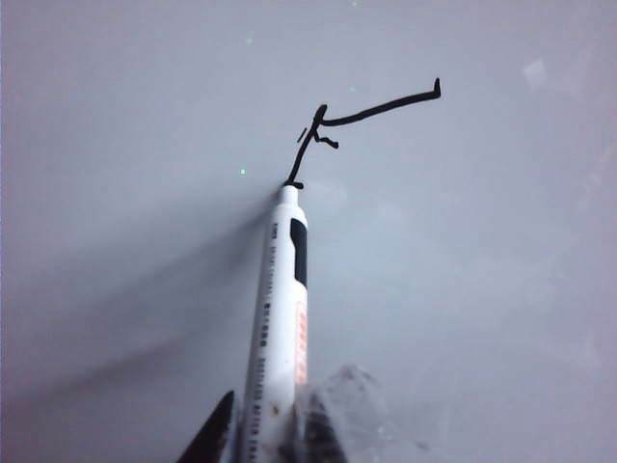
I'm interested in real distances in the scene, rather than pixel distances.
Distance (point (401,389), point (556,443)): 6.2 centimeters
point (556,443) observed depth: 17.2 centimeters
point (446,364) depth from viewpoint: 17.8 centimeters
